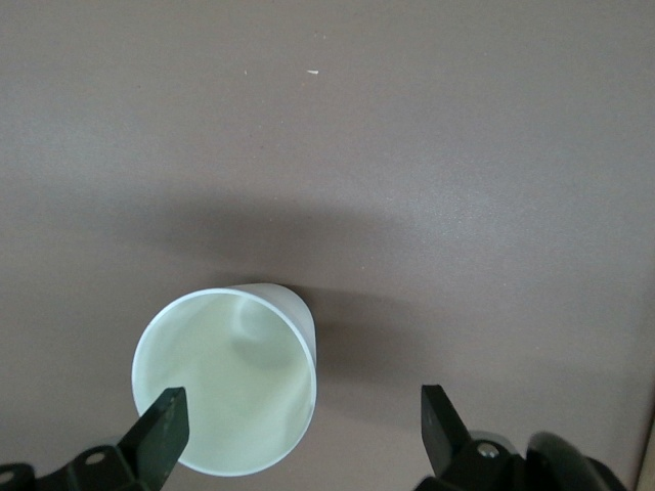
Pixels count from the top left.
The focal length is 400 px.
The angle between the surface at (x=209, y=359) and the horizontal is 77°.
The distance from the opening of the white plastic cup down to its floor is 8 cm.
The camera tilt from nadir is 7°.
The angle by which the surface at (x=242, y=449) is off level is 82°.
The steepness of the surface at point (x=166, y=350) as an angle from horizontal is 79°.
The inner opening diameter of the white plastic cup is 7 cm.
